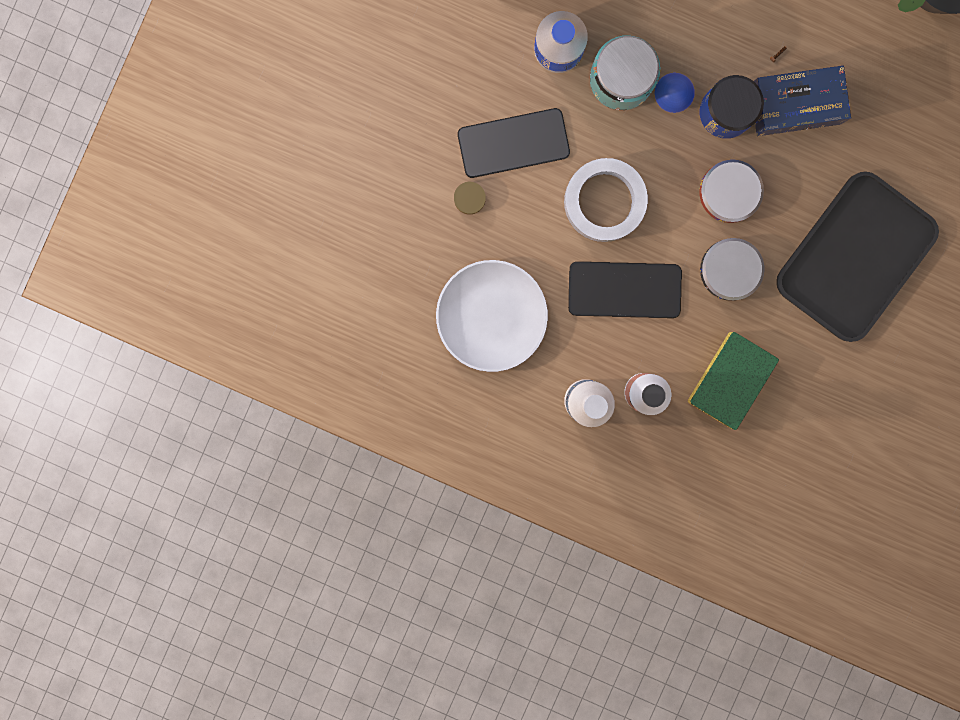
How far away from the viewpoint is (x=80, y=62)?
345.6 centimetres

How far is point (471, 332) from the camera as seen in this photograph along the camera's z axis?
269.1 centimetres

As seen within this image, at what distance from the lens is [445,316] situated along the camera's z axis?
8.784 feet

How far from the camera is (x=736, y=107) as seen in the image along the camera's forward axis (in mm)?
2582

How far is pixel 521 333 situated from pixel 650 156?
0.302 metres

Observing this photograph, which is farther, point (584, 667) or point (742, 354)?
point (584, 667)

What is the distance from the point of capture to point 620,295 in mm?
2687

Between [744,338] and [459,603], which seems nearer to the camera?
[744,338]

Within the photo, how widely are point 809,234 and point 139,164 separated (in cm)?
92.7

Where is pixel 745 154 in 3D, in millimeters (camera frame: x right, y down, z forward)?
(366, -284, 2693)

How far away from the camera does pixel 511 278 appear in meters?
2.681

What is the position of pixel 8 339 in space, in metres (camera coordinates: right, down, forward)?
(-0.836, -0.036, 3.462)

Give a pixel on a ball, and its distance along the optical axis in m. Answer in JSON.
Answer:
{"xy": [674, 92], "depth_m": 2.638}

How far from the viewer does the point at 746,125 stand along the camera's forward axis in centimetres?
258.2

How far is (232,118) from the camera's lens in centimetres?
269.2

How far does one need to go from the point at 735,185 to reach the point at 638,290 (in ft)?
0.638

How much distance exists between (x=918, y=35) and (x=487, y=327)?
0.718 m
